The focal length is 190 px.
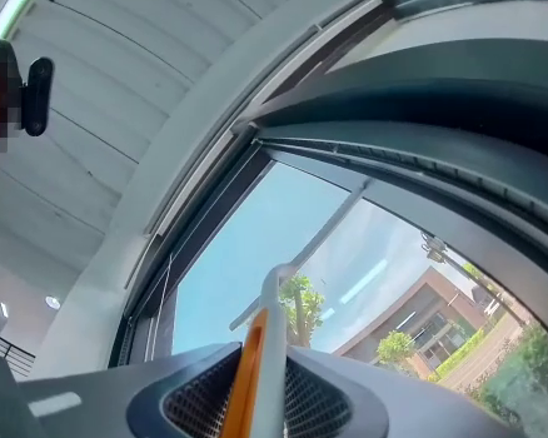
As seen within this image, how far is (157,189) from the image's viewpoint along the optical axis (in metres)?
1.12

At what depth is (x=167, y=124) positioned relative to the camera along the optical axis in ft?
3.60

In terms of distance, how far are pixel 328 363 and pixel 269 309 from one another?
0.05 m

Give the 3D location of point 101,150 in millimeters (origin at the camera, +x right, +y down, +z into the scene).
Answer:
(-1267, -570, 1101)

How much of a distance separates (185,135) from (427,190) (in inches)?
49.93

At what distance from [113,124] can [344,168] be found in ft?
5.40

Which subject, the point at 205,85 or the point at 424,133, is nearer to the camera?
the point at 424,133

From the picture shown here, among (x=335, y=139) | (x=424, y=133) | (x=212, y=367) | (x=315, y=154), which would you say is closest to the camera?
(x=212, y=367)

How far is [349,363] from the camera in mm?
69

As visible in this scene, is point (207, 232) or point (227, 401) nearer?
point (227, 401)

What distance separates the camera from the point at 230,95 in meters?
1.04

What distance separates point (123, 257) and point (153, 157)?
0.68 metres

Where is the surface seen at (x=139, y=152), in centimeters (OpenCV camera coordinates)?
(-97.9, -53.2, 121.1)

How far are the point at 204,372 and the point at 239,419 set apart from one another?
2.7 cm

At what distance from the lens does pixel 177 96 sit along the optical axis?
116.2cm

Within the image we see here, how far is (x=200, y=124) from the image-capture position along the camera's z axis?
106.9cm

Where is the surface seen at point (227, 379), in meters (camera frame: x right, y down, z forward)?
(-0.025, 0.084, 0.076)

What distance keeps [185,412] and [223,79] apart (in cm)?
139.2

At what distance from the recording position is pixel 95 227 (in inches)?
49.31

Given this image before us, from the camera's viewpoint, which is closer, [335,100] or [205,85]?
[335,100]

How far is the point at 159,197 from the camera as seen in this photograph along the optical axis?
1.12 m

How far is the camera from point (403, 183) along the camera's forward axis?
5.21 inches

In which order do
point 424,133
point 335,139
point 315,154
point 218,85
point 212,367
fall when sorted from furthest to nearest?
point 218,85 → point 315,154 → point 335,139 → point 424,133 → point 212,367
